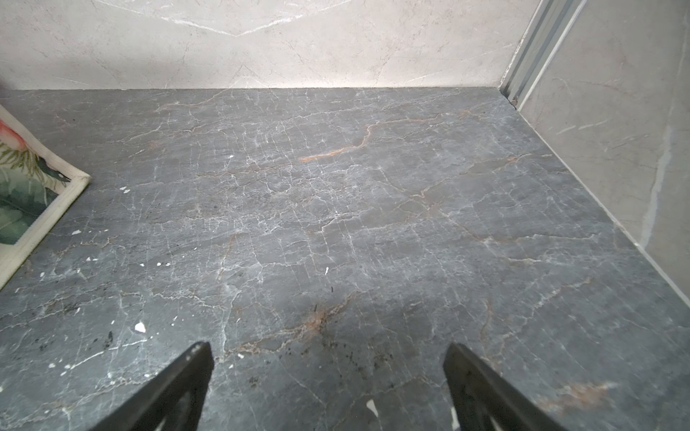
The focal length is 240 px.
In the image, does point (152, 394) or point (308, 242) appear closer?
point (152, 394)

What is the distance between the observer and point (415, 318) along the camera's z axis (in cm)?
16.8

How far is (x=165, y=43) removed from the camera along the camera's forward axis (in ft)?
1.249

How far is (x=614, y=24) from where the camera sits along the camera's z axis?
0.884 ft

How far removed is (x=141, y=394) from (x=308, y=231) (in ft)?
0.506

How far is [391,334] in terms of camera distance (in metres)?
0.162

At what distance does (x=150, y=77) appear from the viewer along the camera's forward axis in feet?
1.344

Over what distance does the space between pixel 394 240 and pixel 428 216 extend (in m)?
0.044

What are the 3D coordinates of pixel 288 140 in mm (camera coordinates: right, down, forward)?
(-56, -87, 299)

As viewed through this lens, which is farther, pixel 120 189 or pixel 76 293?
pixel 120 189

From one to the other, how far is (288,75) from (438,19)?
0.239 meters

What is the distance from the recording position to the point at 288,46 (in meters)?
0.380

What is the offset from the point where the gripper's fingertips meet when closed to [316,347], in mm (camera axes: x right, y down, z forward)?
(-12, 29, 62)

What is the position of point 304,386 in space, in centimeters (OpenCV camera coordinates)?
(-1.7, 9.5, 14.4)

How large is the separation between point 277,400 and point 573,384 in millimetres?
178

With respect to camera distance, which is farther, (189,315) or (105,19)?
(105,19)

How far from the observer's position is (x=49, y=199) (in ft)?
0.735

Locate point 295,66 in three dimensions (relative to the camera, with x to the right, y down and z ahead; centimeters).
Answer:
(-6.2, -22.8, 39.7)

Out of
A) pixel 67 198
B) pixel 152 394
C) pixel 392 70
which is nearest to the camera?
pixel 152 394

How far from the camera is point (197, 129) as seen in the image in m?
0.314

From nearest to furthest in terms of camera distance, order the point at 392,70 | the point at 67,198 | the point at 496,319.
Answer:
1. the point at 496,319
2. the point at 67,198
3. the point at 392,70

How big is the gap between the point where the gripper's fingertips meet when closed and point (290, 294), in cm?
9.0

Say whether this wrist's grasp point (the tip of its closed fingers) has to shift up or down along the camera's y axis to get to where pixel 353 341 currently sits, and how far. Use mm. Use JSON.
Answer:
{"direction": "down", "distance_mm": 27}

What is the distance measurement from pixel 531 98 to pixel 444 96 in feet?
0.410

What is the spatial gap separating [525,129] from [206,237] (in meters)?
0.401

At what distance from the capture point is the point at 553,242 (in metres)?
0.208

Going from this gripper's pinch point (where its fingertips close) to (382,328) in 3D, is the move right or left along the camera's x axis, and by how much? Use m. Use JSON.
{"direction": "right", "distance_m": 0.033}
